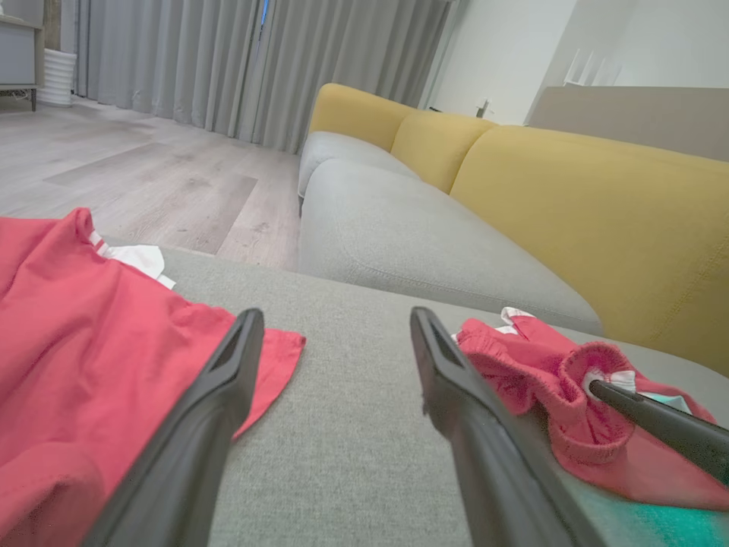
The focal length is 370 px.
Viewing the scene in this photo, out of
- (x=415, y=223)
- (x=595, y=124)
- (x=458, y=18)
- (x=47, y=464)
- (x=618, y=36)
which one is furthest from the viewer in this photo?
(x=458, y=18)

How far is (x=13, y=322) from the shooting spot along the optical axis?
0.533 ft

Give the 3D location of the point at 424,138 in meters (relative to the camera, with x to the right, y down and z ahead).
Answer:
(0.326, -0.747, 2.121)

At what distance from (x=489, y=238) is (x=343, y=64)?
2.929 m

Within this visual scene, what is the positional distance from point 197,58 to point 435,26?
6.644 feet

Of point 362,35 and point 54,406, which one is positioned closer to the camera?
point 54,406

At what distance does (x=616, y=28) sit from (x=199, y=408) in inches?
89.19

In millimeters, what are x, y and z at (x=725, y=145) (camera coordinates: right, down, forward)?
(903, -321, 968)

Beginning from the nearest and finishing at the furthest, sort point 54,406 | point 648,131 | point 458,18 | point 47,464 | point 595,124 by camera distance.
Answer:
point 47,464
point 54,406
point 648,131
point 595,124
point 458,18

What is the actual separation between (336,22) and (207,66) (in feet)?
3.749

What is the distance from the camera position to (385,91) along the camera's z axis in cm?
339.1

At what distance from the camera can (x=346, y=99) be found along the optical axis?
2618mm

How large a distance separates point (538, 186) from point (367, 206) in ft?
1.874

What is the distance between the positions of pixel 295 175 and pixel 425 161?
3.436 ft

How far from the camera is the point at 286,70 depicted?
10.498 feet

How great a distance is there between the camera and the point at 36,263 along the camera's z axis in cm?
21.0

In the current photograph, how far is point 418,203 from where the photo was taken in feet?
3.316

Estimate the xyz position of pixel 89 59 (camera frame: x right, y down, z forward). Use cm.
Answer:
(-225.3, -176.9, 286.6)

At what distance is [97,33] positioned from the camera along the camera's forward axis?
9.249ft

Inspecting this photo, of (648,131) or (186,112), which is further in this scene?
(186,112)

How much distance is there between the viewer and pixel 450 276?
658 millimetres

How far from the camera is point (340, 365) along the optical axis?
0.273 m
